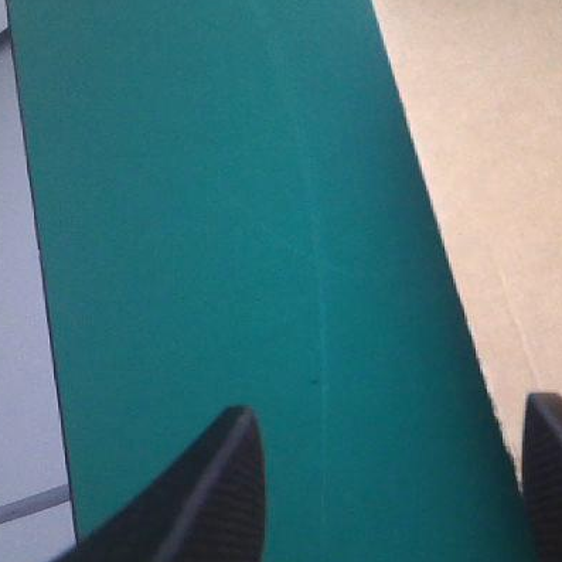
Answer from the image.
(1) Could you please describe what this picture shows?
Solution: A flat teal-green surface fills most of the view, with a tan surface to its right, a pale grey area to its left, and two dark, blurry gripper fingers at the bottom.
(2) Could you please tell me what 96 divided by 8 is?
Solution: 96 divided by 8 is 12.
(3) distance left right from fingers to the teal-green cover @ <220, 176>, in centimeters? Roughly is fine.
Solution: left by 10
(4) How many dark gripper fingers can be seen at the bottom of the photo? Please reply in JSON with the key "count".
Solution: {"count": 2}
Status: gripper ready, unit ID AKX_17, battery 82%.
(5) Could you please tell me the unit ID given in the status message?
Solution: The unit ID is AKX_17.
